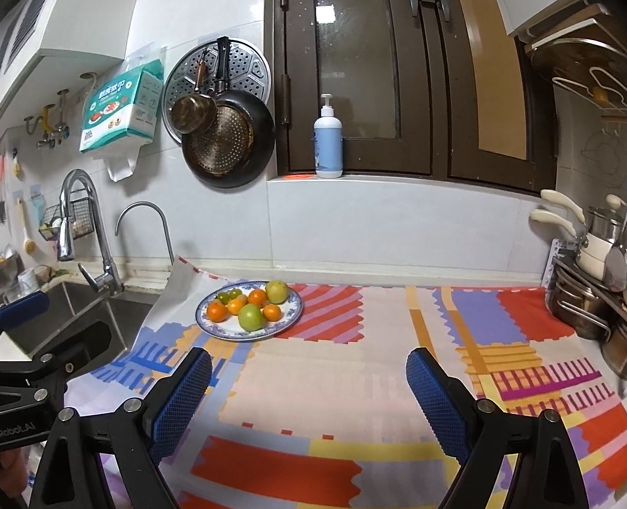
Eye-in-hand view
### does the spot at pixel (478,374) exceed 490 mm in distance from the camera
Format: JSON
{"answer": false}

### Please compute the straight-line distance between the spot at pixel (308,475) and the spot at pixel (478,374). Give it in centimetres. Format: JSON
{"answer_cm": 29.2}

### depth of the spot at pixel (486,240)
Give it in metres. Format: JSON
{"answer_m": 0.524}

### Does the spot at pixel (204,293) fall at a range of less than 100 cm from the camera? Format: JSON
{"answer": true}

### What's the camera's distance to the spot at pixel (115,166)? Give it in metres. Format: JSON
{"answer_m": 0.533}

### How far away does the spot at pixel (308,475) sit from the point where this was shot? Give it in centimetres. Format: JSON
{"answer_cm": 20.5}

